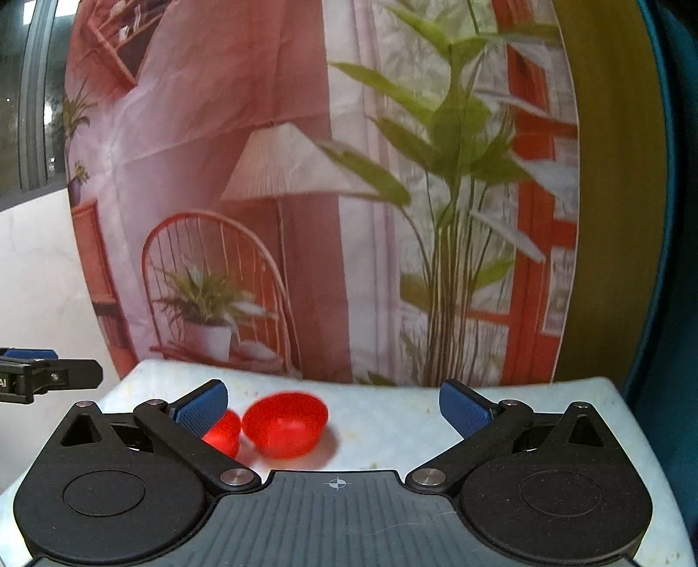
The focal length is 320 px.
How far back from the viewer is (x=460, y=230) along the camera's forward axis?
46.2 centimetres

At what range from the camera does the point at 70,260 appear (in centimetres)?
85.5

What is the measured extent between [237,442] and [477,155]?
1.723ft

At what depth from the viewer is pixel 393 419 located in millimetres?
460

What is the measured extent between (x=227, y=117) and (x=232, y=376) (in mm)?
492

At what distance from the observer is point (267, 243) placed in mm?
573

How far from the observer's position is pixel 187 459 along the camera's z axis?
59 millimetres

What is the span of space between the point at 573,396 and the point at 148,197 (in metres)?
0.926

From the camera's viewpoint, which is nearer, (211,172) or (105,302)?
(211,172)

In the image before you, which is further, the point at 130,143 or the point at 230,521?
the point at 130,143

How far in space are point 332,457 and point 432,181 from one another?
0.420 meters

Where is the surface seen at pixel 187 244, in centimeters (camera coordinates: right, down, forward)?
(-30.9, -12.6, 62.9)

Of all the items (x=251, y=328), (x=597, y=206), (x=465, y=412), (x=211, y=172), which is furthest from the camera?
(x=251, y=328)

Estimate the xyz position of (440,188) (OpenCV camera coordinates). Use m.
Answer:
(0.158, -0.175, 0.451)

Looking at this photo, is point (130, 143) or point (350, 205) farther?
point (130, 143)

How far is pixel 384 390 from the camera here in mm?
539

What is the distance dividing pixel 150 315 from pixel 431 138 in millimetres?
764

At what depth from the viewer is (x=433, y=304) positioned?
525mm

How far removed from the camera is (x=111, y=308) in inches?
31.55

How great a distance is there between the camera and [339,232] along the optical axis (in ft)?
1.727

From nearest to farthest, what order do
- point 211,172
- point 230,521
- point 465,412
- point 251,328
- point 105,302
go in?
point 230,521 < point 465,412 < point 211,172 < point 251,328 < point 105,302

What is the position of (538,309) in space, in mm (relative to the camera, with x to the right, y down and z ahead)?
(339, 8, 466)

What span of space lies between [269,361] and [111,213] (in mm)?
557
